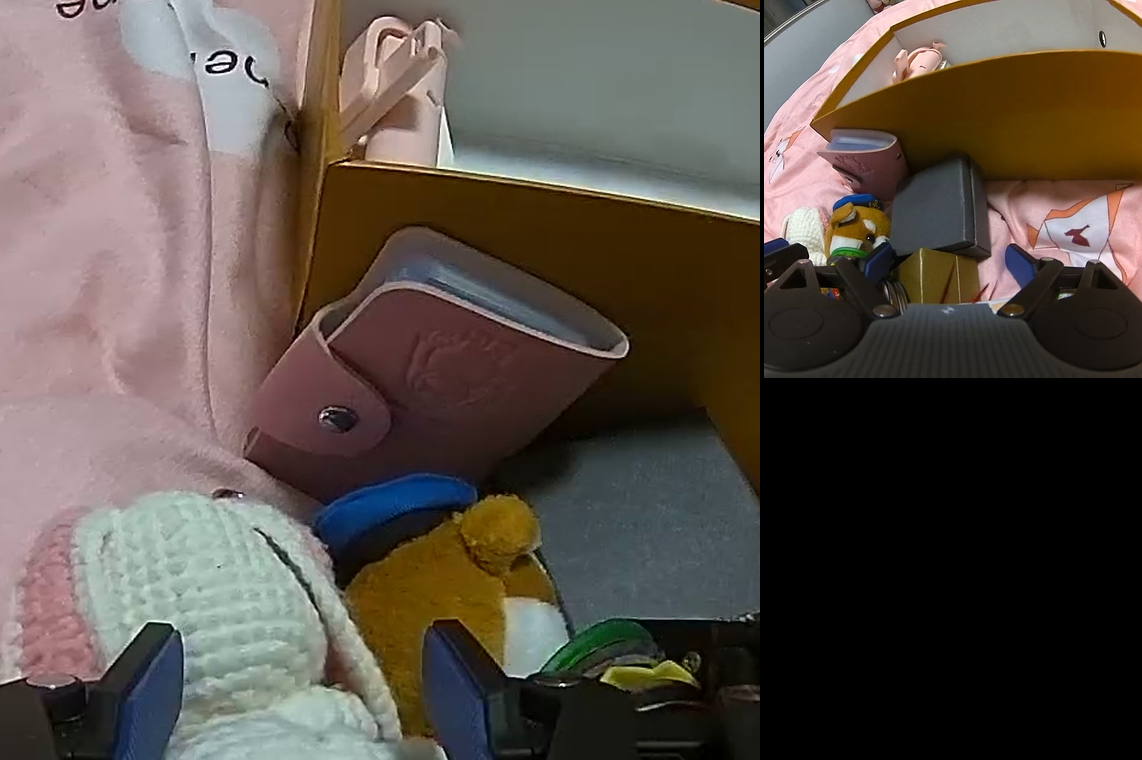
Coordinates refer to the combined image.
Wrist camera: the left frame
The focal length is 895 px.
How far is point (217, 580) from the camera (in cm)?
17.5
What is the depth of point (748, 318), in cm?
23.2
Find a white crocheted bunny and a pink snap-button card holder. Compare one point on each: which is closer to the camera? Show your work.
White crocheted bunny: pixel (234, 661), depth ≈ 16.8 cm
Pink snap-button card holder: pixel (426, 380), depth ≈ 22.6 cm
Compare the depths: 16.8 < 22.6
Answer: white crocheted bunny
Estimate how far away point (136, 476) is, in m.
0.225
